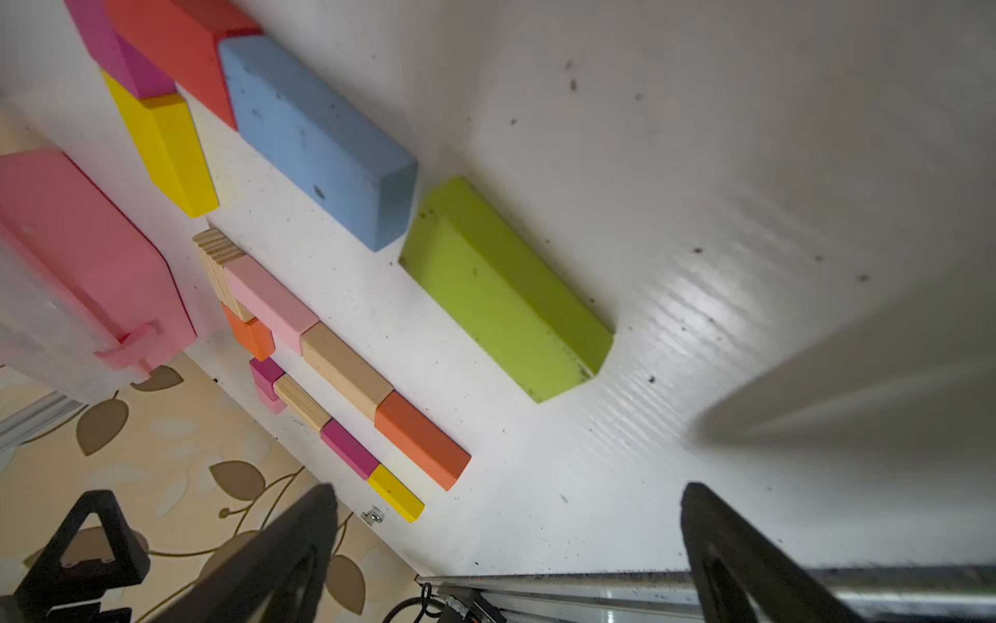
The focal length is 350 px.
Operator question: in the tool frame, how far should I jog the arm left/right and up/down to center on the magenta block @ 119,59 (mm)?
To line the gripper up with the magenta block @ 119,59 in its own frame, it should move 149 mm to the left and 107 mm up.
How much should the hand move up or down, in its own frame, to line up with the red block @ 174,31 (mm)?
The gripper's vertical error to the red block @ 174,31, expressed in its own frame, is 110 mm up.
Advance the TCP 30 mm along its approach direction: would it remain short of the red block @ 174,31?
yes
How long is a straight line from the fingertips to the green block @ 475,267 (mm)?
The green block @ 475,267 lies roughly 61 mm from the fingertips.
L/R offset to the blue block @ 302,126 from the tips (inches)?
The lateral move that lines the hand up with the blue block @ 302,126 is 2.2 in to the left.
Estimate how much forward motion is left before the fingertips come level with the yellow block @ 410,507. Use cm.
Counting only the direction the gripper points, the yellow block @ 410,507 is ahead of the jaw tips by 13.4 cm.
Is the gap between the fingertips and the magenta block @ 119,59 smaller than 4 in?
no
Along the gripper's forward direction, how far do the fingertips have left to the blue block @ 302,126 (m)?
Measured along the approach axis, the fingertips are short of the blue block @ 302,126 by 0.044 m.
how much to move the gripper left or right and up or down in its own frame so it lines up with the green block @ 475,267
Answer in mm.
To center the green block @ 475,267 on the tool axis, the gripper moves 8 mm to the left and 56 mm up.
